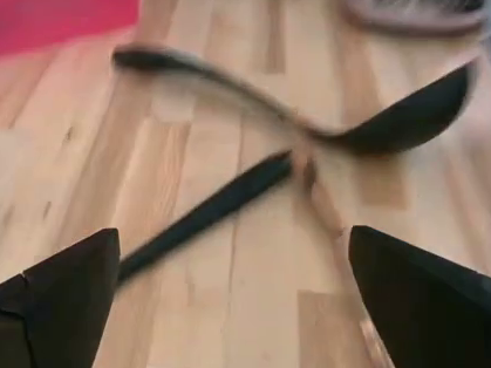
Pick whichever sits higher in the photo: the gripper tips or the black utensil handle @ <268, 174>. the black utensil handle @ <268, 174>
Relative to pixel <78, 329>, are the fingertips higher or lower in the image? higher
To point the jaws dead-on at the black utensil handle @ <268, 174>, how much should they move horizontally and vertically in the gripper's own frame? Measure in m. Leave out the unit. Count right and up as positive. [0.038, -0.040]
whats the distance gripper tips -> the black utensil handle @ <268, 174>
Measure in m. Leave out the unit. 0.188
